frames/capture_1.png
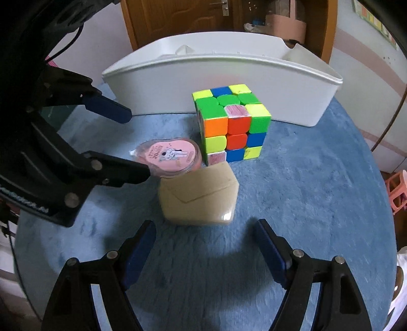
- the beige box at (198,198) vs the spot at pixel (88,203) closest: beige box at (198,198)
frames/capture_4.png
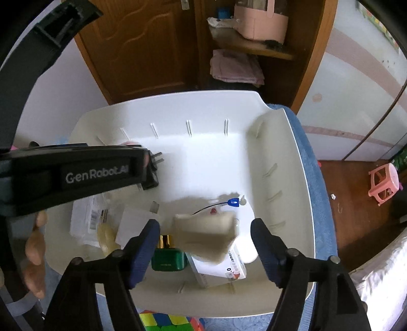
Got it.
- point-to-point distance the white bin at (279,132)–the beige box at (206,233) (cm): 15
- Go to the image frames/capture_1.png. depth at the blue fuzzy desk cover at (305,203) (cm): 12
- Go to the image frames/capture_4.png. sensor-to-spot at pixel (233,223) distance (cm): 16
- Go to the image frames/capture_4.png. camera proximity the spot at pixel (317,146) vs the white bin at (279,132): white bin at (279,132)
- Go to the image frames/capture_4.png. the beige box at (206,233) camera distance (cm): 15
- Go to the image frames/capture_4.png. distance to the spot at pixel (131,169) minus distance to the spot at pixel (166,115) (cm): -14
